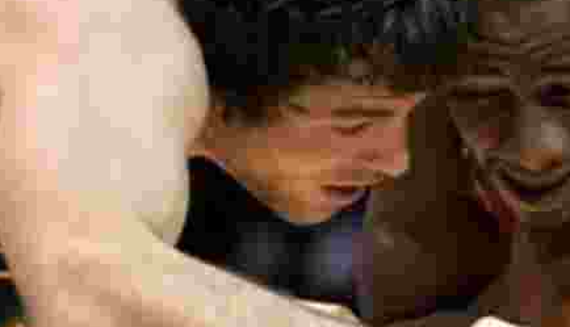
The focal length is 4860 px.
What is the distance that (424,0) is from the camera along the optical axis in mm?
6126

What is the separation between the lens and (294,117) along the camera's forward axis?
243 inches

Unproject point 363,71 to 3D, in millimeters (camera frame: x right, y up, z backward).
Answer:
(98, 115, -6093)

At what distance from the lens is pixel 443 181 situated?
7657 millimetres

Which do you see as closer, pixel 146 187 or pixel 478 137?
pixel 146 187

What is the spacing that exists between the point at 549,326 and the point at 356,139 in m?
1.51

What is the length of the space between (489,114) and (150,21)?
5.11ft

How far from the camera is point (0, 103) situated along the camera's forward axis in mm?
5448

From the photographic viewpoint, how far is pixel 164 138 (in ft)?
17.2

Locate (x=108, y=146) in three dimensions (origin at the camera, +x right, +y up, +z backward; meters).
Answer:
(-0.19, 0.02, -5.14)

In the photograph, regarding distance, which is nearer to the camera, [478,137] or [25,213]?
[25,213]

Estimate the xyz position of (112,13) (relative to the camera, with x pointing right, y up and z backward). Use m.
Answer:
(-0.19, 0.17, -5.46)

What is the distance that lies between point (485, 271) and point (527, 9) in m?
1.22

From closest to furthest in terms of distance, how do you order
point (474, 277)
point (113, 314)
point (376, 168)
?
point (113, 314) → point (376, 168) → point (474, 277)

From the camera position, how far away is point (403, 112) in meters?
6.27

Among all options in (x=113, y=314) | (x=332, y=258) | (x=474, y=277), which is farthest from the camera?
(x=332, y=258)

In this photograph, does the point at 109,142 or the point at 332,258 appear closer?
the point at 109,142

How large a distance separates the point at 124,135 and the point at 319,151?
44.8 inches

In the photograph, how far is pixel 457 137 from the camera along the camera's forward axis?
754 cm

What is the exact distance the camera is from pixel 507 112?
700 cm

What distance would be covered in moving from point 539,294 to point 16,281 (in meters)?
2.49

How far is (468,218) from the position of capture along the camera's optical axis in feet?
25.6

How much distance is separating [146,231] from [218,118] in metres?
1.19
